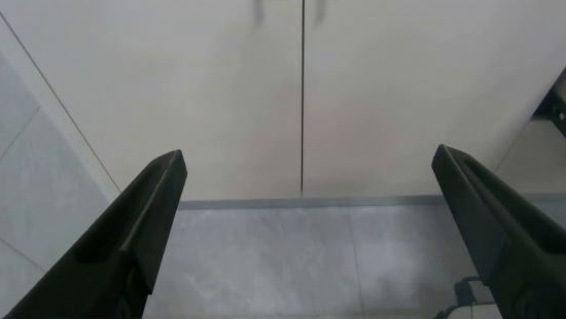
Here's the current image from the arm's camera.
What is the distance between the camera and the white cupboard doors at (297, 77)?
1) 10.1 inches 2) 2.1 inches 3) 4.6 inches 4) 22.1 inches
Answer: 4)
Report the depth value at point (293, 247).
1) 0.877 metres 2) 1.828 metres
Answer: 1)
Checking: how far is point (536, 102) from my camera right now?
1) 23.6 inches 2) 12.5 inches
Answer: 1)
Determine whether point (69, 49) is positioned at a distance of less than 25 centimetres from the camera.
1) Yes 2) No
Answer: 2)
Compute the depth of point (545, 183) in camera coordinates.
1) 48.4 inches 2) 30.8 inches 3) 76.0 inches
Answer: 2)
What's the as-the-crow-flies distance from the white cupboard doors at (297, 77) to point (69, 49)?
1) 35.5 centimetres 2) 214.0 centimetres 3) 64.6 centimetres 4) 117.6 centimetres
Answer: 1)
